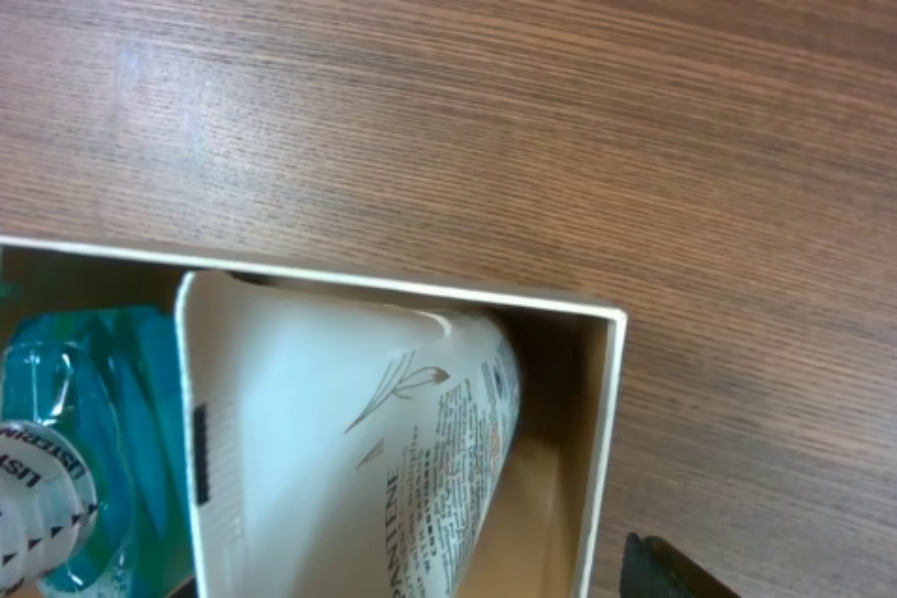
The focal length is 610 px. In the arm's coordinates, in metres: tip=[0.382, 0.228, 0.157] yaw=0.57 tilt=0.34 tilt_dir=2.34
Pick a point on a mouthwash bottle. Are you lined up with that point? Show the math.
Mouthwash bottle: at (46, 499)
Where the gripper would land: (496, 381)
Gap right in the image ≈ -0.082 m
Gap up in the image ≈ 0.002 m
Image right, in the arm's axes = (cos(yaw), sin(yaw)) = (cos(0.57), sin(0.57)) = (0.842, 0.540)
Image up, in the arm's axes = (-sin(yaw), cos(yaw)) = (-0.540, 0.842)
Move = gap right * image right + gap up * image up = -0.082 * (0.842, 0.540) + 0.002 * (-0.540, 0.842) = (-0.070, -0.043) m
Target = tip + move = (0.382, 0.228) + (-0.070, -0.043) = (0.312, 0.185) m
Distance to move = sqrt((-0.070)^2 + (-0.043)^2) = 0.082 m
Lined up (within 0.02 m)? 0.082 >= 0.02, so no
